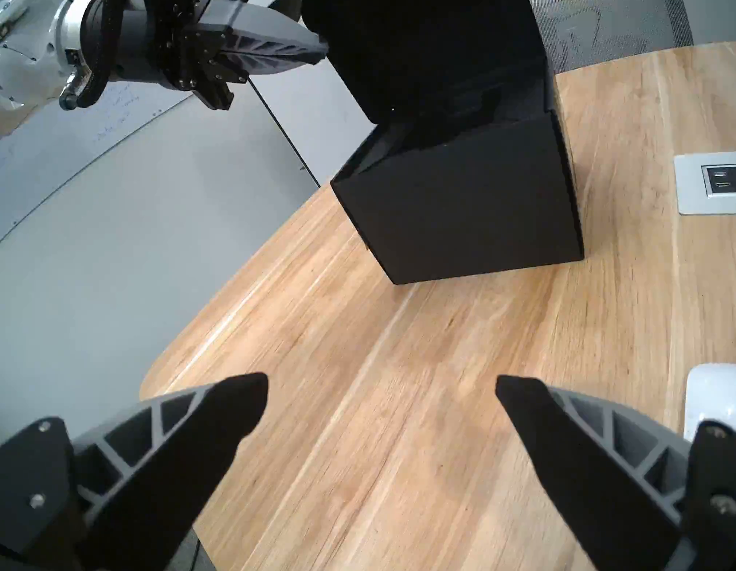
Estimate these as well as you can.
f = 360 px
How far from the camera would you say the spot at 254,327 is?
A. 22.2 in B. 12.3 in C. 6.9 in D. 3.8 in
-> A.
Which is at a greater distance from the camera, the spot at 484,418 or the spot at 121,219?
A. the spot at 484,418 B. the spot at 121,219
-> B.
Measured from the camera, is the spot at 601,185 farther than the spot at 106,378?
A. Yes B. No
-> B.
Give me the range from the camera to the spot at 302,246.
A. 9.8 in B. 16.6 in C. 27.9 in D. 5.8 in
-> C.
